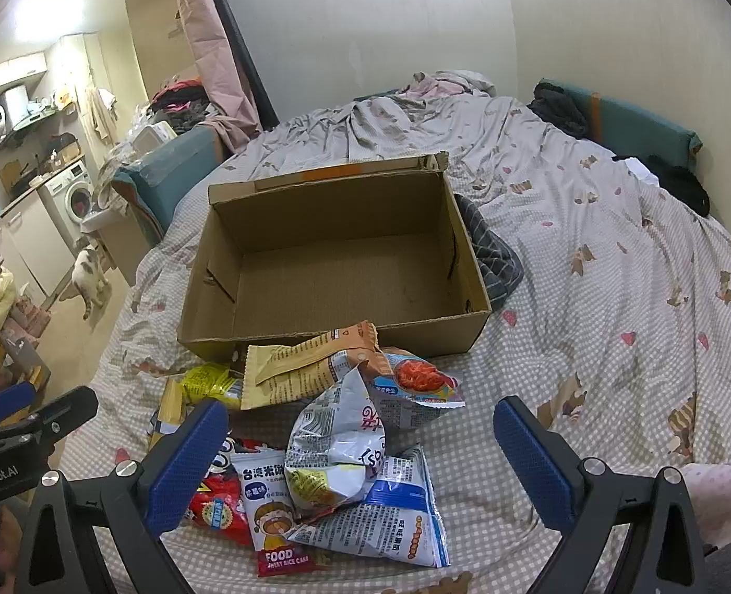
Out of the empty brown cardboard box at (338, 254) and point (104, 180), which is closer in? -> The empty brown cardboard box at (338, 254).
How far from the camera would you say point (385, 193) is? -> 0.366 m.
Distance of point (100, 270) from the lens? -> 1.422 m.
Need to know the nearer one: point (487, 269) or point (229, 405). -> Point (229, 405).
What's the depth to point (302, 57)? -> 1.285 m.
